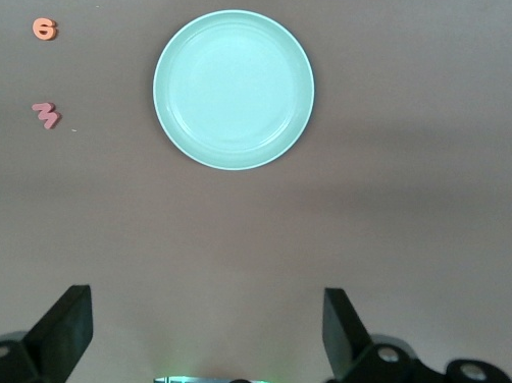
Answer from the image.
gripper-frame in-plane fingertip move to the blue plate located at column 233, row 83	right 1 cm, then up 11 cm
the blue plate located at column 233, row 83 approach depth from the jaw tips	35 cm
